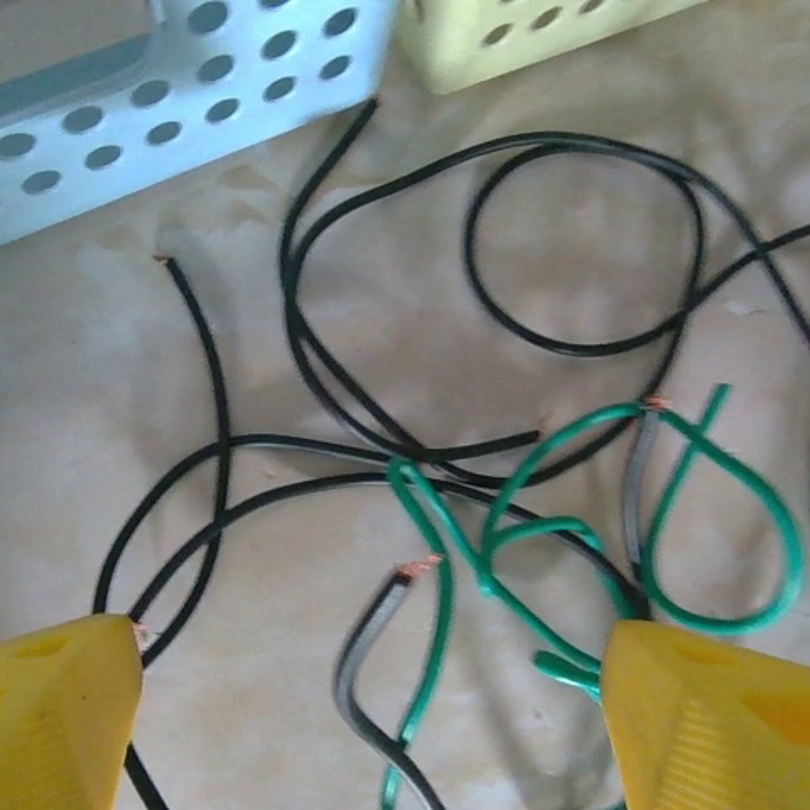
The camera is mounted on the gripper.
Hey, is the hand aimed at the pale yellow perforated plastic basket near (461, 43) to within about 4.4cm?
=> no
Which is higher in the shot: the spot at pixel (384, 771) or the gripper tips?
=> The gripper tips.
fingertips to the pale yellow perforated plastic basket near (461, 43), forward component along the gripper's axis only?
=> Approx. 119mm.
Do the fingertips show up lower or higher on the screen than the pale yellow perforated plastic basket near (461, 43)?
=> Lower.
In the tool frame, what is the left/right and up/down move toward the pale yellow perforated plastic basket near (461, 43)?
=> 22mm to the right, then 82mm up.
